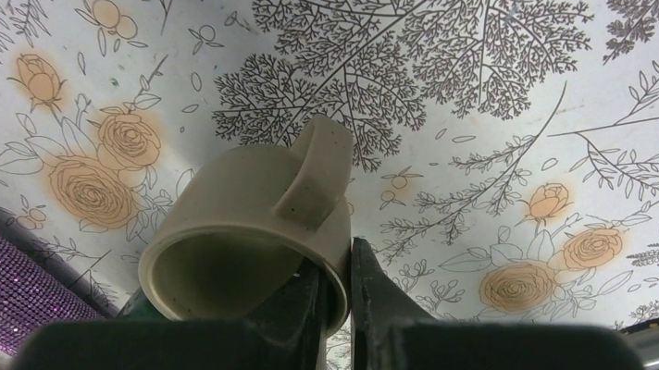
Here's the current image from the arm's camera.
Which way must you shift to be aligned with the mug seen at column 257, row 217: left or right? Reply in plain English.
It's left for the mug seen at column 257, row 217.

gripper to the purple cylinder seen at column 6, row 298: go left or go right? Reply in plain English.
Should be left.

